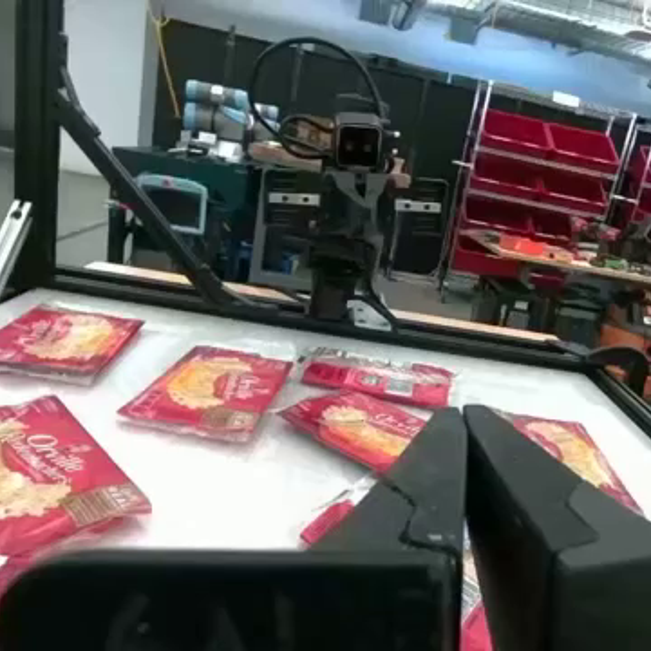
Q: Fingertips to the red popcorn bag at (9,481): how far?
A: approx 33.5 cm
